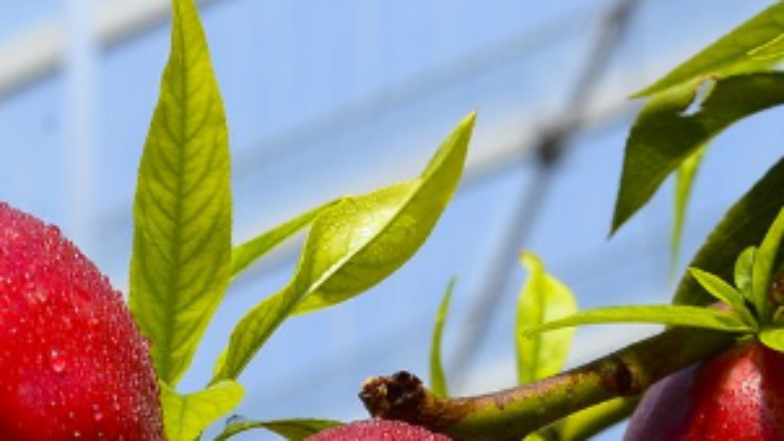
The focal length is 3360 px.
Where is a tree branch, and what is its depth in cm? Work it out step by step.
Pixel: (541, 395)
Opposite edges: (367, 411), (730, 341)
Apparent size = sqrt((730 - 367)^2 + (411 - 341)^2) = 370 px
Actual size: about 5.6 cm
Distance from the camera = focal length * actual size / apparent size = 3360 * 5.6 / 370 = 50.9 cm
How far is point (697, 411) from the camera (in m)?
0.523
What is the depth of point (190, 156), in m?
0.502
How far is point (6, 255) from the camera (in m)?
0.460
